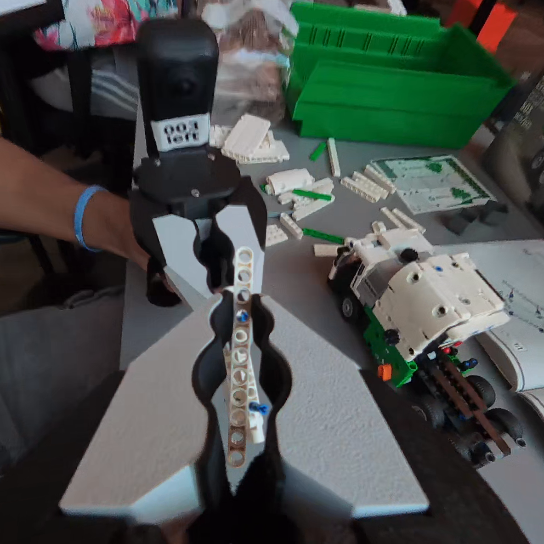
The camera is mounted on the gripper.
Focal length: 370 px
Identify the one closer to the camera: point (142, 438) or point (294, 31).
Point (142, 438).

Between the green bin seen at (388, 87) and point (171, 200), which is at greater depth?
The green bin seen at (388, 87).

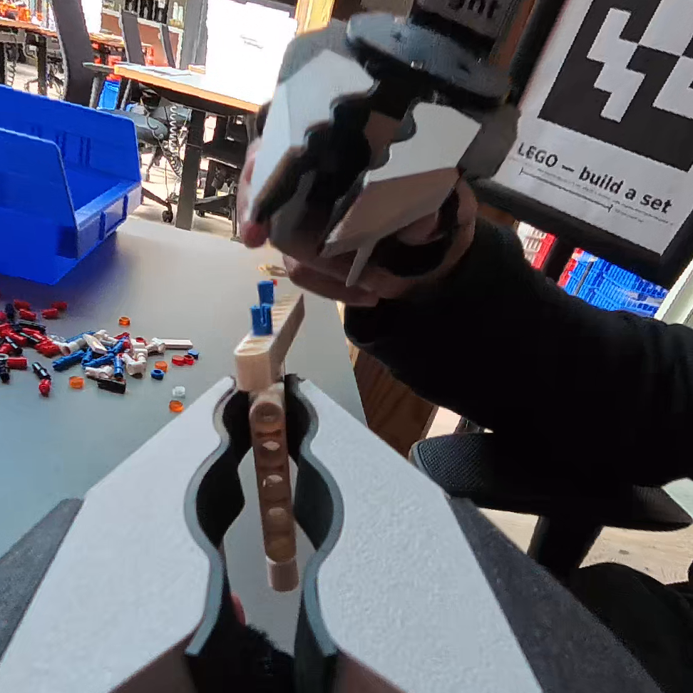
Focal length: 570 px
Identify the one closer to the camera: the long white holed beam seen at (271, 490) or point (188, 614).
Point (188, 614).

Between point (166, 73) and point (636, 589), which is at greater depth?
Point (166, 73).

